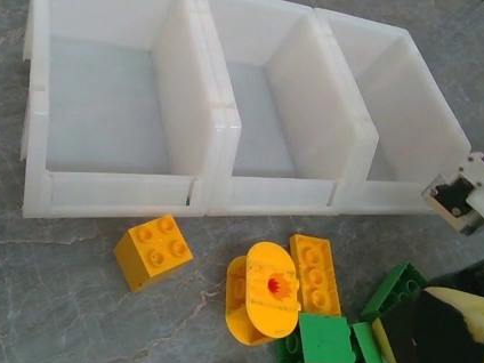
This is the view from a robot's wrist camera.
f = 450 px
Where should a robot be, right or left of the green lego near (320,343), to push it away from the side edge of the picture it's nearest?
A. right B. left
A.
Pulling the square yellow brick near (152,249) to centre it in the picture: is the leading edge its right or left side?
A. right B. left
A.
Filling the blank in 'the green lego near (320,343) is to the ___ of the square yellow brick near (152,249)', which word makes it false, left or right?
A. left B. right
A.
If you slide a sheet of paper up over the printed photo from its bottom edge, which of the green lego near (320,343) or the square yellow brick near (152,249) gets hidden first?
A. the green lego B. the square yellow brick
A.
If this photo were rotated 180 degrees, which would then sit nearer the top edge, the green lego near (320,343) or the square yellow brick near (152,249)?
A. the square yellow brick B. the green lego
B.
